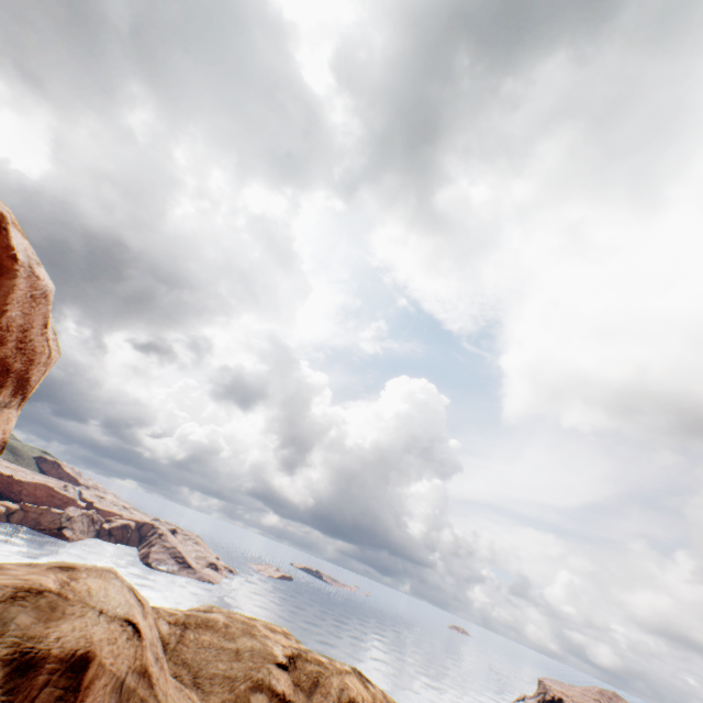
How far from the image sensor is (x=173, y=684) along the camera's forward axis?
439cm

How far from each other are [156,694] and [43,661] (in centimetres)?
133

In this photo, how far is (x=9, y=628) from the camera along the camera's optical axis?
3225 millimetres

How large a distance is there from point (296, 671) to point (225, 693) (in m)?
1.30

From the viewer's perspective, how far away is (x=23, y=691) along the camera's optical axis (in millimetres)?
2885

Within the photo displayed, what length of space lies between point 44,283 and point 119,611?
4.14m

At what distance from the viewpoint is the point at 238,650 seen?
20.2 feet

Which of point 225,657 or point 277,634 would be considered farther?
point 277,634

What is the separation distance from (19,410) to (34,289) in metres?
2.04

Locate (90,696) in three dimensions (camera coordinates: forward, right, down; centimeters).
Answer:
(314, -233, 308)

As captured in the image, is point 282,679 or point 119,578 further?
point 282,679

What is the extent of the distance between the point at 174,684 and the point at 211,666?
5.46ft

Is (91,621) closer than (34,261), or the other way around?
(91,621)

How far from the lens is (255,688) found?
5.34 meters

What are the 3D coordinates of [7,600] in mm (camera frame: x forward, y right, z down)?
(3482, -3412, 2465)

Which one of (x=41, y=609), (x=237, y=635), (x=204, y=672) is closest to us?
(x=41, y=609)

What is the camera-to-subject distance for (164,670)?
4.44m

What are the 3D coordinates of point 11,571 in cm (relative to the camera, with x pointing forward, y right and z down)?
(404, -391, 253)

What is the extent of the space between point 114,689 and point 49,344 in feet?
14.0

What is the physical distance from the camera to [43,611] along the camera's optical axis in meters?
3.60

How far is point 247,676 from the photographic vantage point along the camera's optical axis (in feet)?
18.0

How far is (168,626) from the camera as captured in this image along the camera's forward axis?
6.33 meters

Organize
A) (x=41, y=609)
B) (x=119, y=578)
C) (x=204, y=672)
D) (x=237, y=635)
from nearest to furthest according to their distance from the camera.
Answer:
(x=41, y=609)
(x=119, y=578)
(x=204, y=672)
(x=237, y=635)
